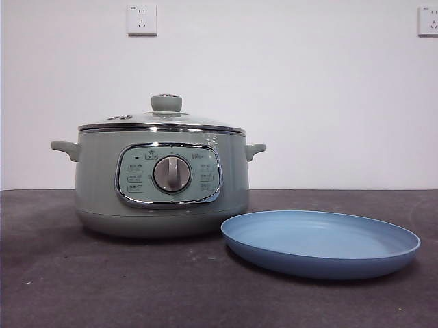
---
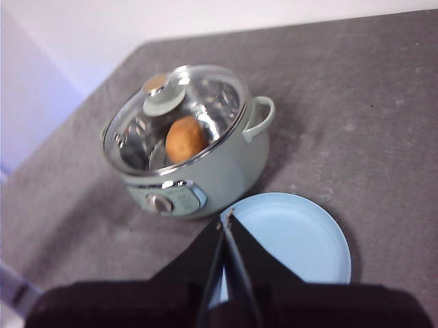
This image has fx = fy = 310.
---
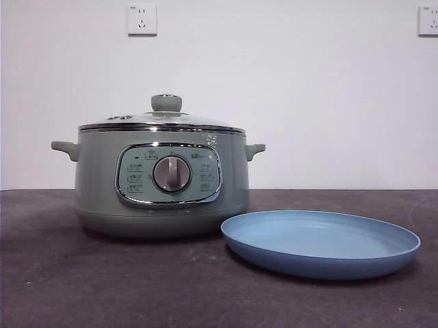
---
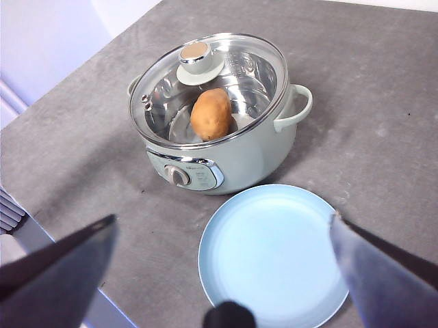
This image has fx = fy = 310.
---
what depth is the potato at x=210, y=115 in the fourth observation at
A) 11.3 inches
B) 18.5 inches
B
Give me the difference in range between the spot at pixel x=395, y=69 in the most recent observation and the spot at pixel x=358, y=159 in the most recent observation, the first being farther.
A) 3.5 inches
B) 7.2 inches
A
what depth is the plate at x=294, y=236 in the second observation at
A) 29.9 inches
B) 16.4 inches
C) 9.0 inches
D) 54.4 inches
B
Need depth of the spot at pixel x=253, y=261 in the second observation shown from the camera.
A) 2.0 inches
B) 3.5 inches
B
